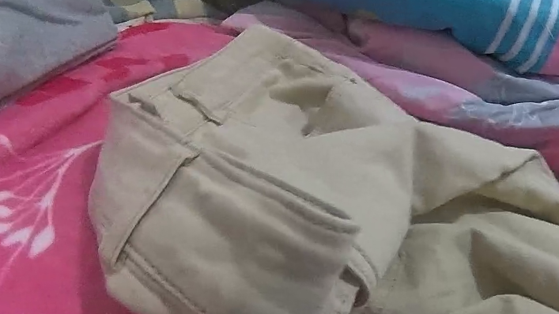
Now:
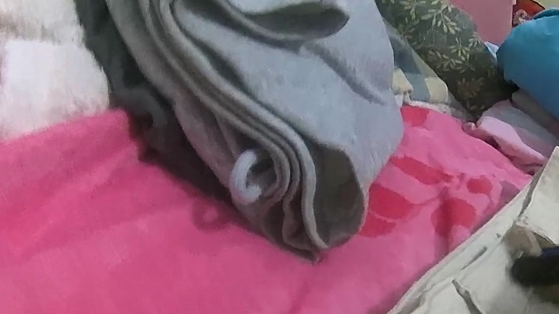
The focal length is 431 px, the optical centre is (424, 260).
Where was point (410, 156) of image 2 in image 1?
[120, 56]
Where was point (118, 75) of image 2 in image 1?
out of view
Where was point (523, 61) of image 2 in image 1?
out of view
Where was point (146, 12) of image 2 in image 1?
out of view
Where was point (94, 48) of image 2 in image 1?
out of view
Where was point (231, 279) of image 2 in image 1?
out of view
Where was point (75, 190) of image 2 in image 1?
out of view
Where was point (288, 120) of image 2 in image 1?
out of view
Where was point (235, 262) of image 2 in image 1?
out of view
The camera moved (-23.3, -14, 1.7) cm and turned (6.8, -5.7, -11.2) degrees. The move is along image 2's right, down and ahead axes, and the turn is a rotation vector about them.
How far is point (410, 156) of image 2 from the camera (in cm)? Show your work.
Same point in image 1: (120, 56)
Lens distortion: too large to triangulate
Depth by eye ≈ 37.0 cm
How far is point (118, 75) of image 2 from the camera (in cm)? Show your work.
Same point in image 1: out of view, so can't triangulate
Depth by eye ≈ 15.1 cm
